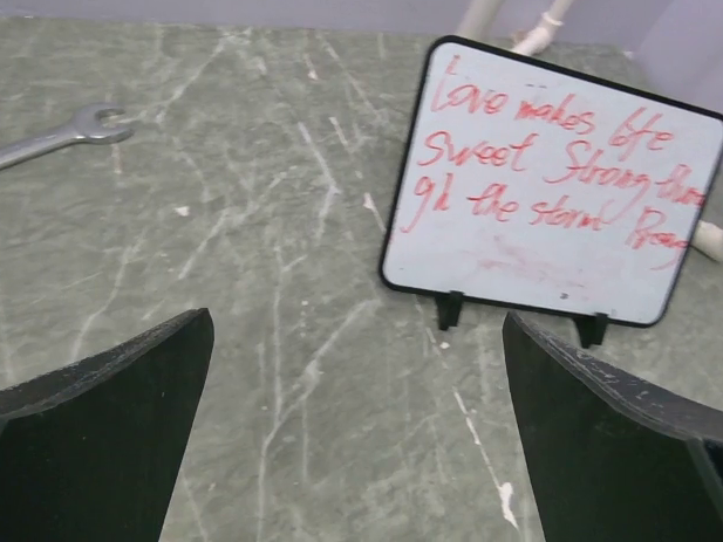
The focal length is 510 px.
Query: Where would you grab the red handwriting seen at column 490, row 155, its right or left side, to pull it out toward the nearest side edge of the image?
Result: right
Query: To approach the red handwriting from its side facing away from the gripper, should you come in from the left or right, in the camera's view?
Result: right
